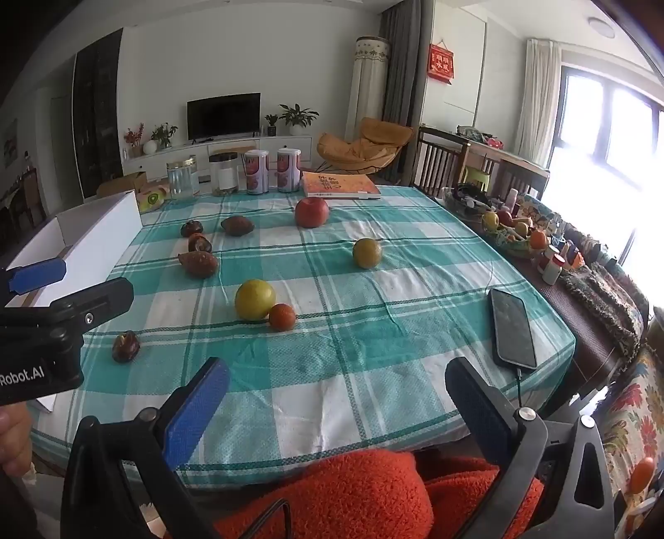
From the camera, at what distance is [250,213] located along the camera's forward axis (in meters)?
0.552

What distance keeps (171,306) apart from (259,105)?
289.9cm

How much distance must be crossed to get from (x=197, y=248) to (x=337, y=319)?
267 millimetres

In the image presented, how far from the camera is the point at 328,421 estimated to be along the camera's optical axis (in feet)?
0.716

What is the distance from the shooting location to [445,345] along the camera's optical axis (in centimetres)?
30.1

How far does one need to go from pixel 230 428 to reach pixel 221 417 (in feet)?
0.049

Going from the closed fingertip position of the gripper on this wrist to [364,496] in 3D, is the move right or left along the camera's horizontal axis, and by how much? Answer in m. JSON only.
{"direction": "right", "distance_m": 0.019}

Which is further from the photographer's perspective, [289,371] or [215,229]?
[215,229]

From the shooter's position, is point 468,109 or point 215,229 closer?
point 215,229

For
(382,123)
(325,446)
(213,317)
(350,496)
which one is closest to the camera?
(350,496)

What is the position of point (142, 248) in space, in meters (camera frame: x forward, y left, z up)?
(0.414, 0.401, 0.076)

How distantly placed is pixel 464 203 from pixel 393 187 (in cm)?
27.8

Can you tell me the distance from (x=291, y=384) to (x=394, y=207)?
0.546 m

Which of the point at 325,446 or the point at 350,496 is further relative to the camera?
the point at 325,446

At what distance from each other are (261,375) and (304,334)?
74 millimetres

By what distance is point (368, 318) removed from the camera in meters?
0.328

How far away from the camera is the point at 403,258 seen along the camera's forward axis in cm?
45.3

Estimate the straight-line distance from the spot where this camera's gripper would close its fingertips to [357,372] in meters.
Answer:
0.148

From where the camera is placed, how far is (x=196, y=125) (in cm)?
217.9

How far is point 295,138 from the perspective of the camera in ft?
8.269

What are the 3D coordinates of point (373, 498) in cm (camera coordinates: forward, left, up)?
(13.2, -2.7, -15.0)

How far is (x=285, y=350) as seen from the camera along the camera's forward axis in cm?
27.8

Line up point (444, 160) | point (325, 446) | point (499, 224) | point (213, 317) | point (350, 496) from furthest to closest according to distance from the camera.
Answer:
point (444, 160) > point (499, 224) > point (213, 317) > point (325, 446) > point (350, 496)

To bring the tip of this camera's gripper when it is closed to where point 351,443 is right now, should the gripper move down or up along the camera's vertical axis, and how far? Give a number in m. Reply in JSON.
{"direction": "down", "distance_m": 0.109}

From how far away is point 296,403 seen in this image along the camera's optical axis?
230 millimetres

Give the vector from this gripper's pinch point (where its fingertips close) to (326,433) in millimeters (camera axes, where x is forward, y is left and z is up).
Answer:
(79, 10, -101)

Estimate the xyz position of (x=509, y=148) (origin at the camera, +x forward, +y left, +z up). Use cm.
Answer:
(241.6, -227.3, 179.4)
